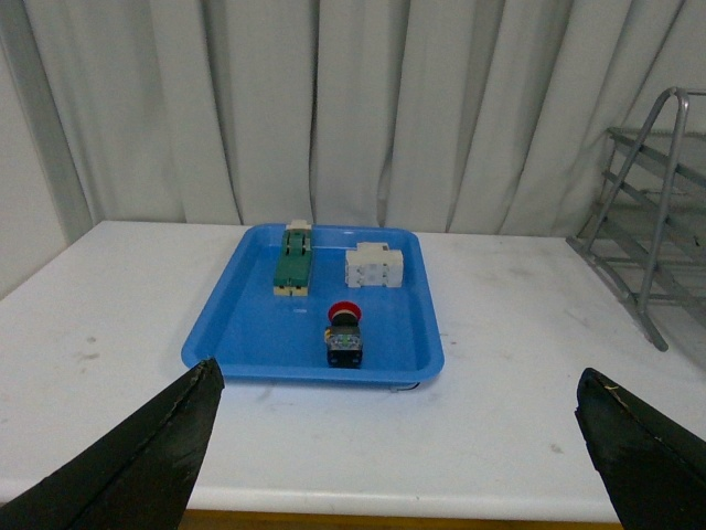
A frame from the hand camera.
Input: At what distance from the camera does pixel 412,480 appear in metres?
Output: Along the camera's viewing axis, pixel 412,480 is 0.357 meters out.
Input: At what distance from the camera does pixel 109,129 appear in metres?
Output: Along the camera's viewing axis, pixel 109,129 is 0.646 meters out.
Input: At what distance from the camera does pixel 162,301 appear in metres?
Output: Along the camera's viewing axis, pixel 162,301 is 0.558 meters out.
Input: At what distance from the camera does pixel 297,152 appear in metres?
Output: Along the camera's viewing axis, pixel 297,152 is 0.659 meters out.
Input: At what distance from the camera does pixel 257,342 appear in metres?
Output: Along the camera's viewing axis, pixel 257,342 is 0.493 meters out.
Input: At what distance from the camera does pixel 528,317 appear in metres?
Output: Along the camera's viewing axis, pixel 528,317 is 0.551 meters out.
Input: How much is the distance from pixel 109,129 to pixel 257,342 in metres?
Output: In the real scene, pixel 109,129 and pixel 257,342 are separated by 0.413 meters, point to point.
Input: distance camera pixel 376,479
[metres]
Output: The estimated depth of pixel 376,479 from the camera is 0.357 meters.
